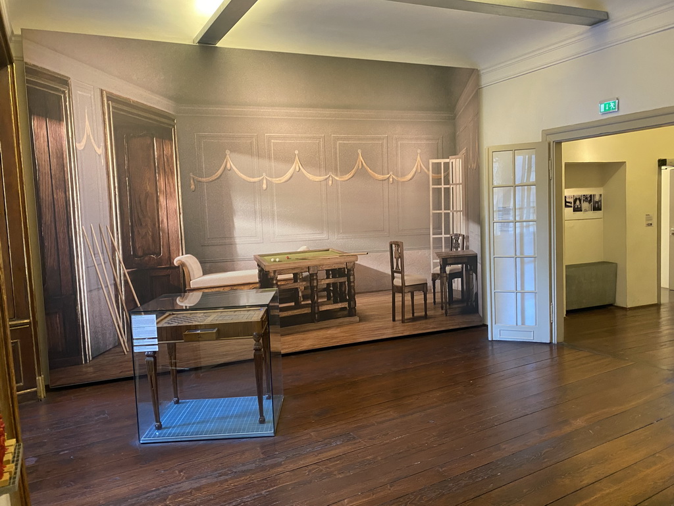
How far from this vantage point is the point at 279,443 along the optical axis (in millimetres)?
3373

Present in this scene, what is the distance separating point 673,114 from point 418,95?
2608mm

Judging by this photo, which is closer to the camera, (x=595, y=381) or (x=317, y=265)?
(x=595, y=381)

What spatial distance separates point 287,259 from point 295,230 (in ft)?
1.20

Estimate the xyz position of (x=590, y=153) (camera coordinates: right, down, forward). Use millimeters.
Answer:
(3420, -1335, 6859)

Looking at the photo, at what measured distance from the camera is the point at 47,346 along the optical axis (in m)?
4.62

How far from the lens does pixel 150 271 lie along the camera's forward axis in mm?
5000

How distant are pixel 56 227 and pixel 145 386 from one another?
1.91 metres

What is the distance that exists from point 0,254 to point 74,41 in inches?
139

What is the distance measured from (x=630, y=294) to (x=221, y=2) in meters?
6.45

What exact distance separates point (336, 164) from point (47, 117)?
2.81 m

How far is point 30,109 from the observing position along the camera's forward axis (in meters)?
4.38

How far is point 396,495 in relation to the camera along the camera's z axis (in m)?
2.71

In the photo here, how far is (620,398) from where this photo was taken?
389 centimetres

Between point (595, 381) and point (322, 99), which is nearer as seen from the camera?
point (595, 381)

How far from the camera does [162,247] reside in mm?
5055

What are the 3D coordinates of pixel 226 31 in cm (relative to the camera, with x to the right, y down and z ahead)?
(-99, -199, 457)

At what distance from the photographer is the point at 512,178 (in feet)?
18.2

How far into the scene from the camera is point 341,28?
4.91 m

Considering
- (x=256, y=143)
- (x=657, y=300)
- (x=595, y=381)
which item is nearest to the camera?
(x=595, y=381)

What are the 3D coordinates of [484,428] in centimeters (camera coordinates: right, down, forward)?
(100, 119, 346)

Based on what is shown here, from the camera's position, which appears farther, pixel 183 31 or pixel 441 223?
pixel 441 223

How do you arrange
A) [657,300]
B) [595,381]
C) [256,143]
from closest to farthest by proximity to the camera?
[595,381]
[256,143]
[657,300]
